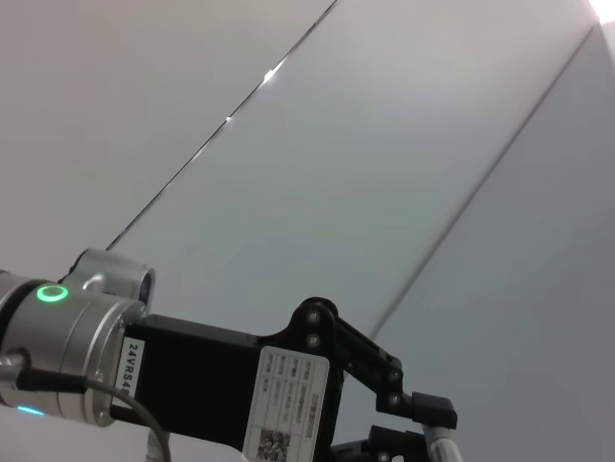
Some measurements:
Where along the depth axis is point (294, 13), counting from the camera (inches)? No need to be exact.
Approx. 32 inches
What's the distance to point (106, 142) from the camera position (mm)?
Approx. 716 millimetres
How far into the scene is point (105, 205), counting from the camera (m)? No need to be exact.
Approx. 0.72 metres
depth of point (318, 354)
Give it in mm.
Approx. 270 millimetres
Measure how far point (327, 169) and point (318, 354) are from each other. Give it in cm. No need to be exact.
Approx. 58 centimetres
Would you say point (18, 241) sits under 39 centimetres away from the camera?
No
